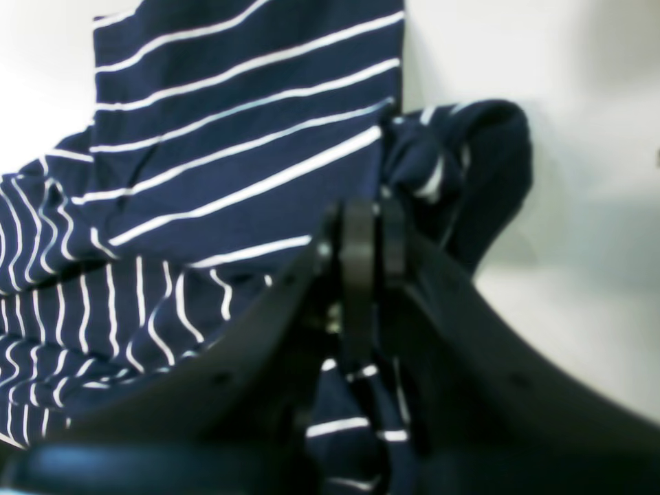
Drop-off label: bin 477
**What's the z-distance of the t-shirt at (237,172) from the camera (cm)?**
19.3 cm

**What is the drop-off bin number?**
The drop-off bin number is 477.

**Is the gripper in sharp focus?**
No, it's blurry.

**How far off is the point at (84,301) from whoever took this picture (cm)?**
27.7 cm

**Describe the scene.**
A crumpled dark navy fabric item with white stripes lies on a pale surface. Dark, blurry gripper parts reach in from the bottom of the view, over the cloth.

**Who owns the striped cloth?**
Can't tell from the photo.

**What distance is there between the point at (575,406) and the point at (522,221) (cm)?**
11.7 cm

**What is the true 3D distance from the t-shirt at (237,172) to the point at (68,106) (cm)?**
17.4 cm

